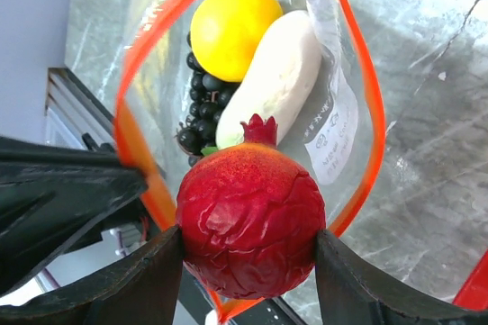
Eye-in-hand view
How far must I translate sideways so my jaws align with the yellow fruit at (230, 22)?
left 1.9 cm

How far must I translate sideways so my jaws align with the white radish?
right 1.8 cm

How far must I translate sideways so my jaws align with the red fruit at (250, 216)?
right 0.2 cm

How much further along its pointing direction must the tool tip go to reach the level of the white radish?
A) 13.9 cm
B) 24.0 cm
A

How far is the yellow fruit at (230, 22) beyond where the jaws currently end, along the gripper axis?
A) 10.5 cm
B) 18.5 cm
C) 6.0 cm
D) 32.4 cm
B

